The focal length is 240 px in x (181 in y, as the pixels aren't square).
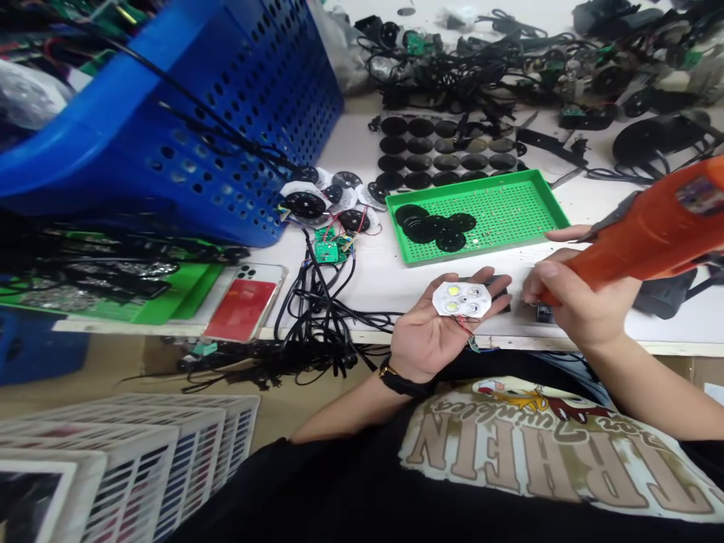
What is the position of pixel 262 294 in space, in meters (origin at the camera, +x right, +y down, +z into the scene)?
(-0.153, 0.051, 0.481)

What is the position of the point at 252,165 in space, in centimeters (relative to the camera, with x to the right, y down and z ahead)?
(-12.2, -16.9, 35.5)

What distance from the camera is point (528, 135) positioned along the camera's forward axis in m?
0.35

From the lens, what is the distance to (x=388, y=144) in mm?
450

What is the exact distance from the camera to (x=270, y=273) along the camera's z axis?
43.5cm

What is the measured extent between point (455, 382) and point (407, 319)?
14.3 cm

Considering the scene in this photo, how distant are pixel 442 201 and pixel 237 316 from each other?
1.343 feet

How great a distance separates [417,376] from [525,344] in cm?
14.9

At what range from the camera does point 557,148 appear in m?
0.33

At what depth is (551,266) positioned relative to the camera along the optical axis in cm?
12.7

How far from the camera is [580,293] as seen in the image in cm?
11.9

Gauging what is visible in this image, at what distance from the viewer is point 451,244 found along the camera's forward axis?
34.3 centimetres

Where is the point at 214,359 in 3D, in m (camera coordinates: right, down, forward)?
(-0.357, 0.303, 0.790)

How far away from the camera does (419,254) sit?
355 mm

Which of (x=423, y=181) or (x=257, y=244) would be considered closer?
(x=423, y=181)

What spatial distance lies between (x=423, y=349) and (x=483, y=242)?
217mm

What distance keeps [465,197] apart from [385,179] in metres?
0.15

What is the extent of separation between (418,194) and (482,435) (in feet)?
1.30

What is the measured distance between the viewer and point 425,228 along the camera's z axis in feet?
1.20

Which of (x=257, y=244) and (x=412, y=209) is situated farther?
(x=257, y=244)
